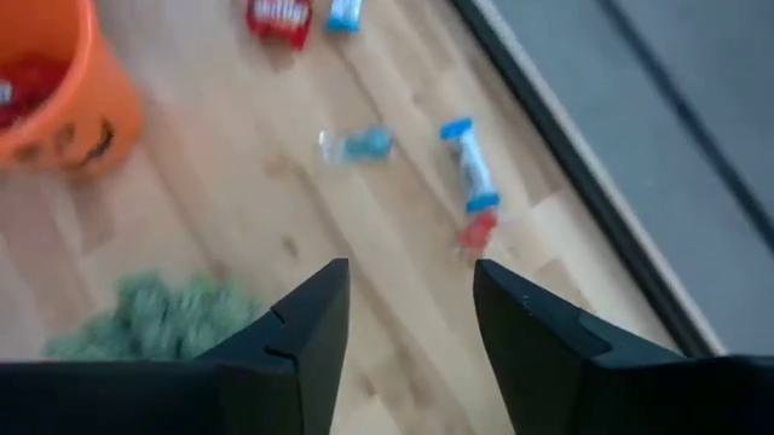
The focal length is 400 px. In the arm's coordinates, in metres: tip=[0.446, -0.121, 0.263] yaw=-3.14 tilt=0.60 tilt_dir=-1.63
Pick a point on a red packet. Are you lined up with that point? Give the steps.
Red packet: pixel (283, 24)
Spot straight below the gripper: (384, 303)
Offset right in the picture ≈ -0.103 m
Offset up in the picture ≈ 0.266 m
Picture right, in the arm's axes = (cos(yaw), sin(yaw)) = (cos(-3.14), sin(-3.14)) = (-1.000, -0.002)
Picture up, in the arm's axes = (-sin(yaw), cos(yaw)) = (0.002, -1.000)
Move = offset right * picture right + offset up * picture up = -0.103 * (-1.000, -0.002) + 0.266 * (0.002, -1.000) = (0.104, -0.266) m
Target = tip + move = (0.446, -0.121) + (0.104, -0.266) = (0.550, -0.387) m
Distance to move = sqrt(0.104^2 + (-0.266)^2) = 0.286 m
Lined up (within 0.02 m)? 0.286 >= 0.02, so no
